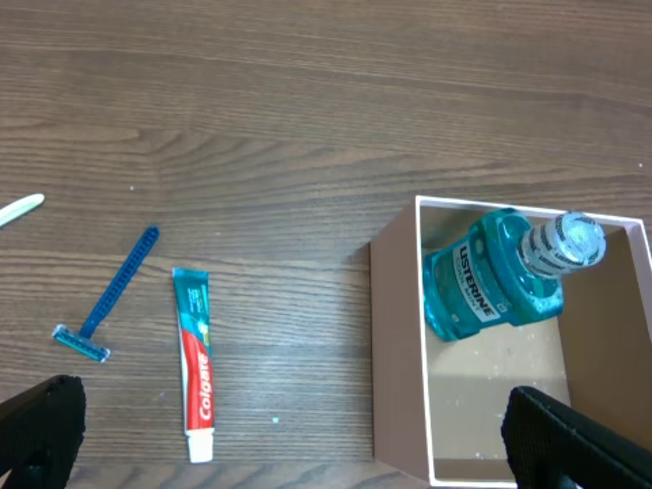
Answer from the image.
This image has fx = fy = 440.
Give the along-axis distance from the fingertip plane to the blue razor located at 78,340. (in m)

0.198 meters ahead.

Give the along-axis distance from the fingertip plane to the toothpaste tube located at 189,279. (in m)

0.237 meters ahead.

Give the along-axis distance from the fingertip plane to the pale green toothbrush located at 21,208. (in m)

0.269 meters ahead.

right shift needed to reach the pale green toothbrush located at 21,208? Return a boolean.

False

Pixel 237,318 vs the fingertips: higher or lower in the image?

In the image, pixel 237,318 appears higher than the fingertips.

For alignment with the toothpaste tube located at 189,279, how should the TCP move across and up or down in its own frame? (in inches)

To center the toothpaste tube located at 189,279 on the tool axis, the gripper moves 3.3 inches left and 4.3 inches down.

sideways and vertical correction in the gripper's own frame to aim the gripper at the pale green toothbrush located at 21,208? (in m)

The sideways and vertical offset from the gripper's axis to the pale green toothbrush located at 21,208 is 0.225 meters left and 0.060 meters down.

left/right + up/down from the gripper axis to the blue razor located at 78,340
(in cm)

The alignment correction needed for the blue razor located at 78,340 in the gripper's own frame is 16.3 centimeters left and 14.0 centimeters down.

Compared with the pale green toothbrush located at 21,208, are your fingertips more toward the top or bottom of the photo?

The fingertips are closer to the bottom edge than the pale green toothbrush located at 21,208.

